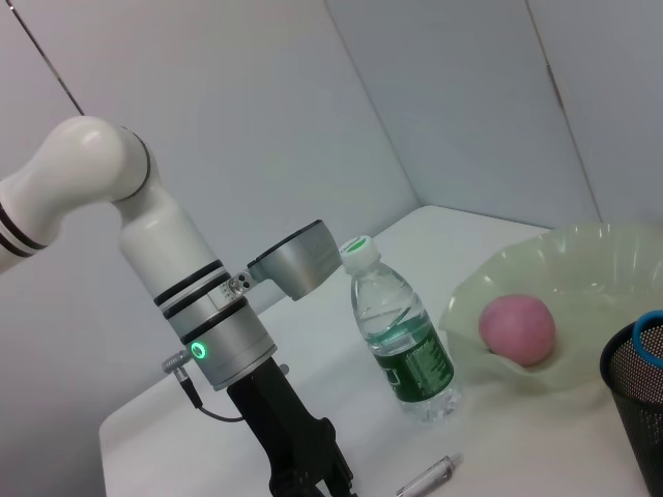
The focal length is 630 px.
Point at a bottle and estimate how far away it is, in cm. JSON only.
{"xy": [404, 347], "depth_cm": 52.8}
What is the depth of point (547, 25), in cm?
58.3
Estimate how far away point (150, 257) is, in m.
0.44
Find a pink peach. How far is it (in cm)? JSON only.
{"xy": [516, 327], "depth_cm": 54.0}
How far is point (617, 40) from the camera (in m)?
0.53
